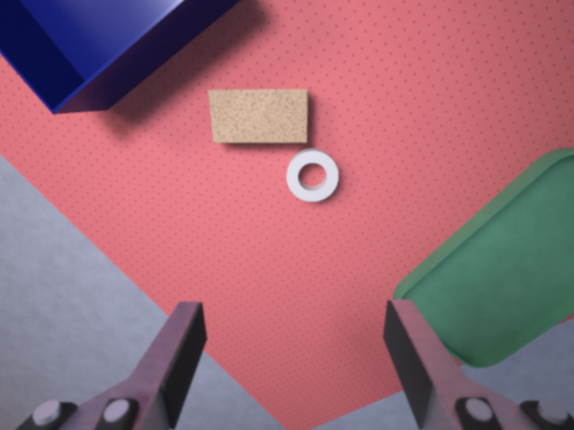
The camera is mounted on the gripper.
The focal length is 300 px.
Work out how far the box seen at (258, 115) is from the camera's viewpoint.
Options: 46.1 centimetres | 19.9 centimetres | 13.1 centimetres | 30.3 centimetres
30.3 centimetres
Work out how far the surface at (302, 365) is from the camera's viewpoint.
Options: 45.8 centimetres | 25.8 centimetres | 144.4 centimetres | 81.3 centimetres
45.8 centimetres
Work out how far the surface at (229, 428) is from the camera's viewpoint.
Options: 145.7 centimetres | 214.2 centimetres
145.7 centimetres
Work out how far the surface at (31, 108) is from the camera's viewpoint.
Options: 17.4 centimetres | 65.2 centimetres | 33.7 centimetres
33.7 centimetres
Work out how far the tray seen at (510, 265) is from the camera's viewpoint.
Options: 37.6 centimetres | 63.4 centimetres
37.6 centimetres
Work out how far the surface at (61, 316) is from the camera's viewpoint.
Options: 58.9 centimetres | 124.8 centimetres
124.8 centimetres
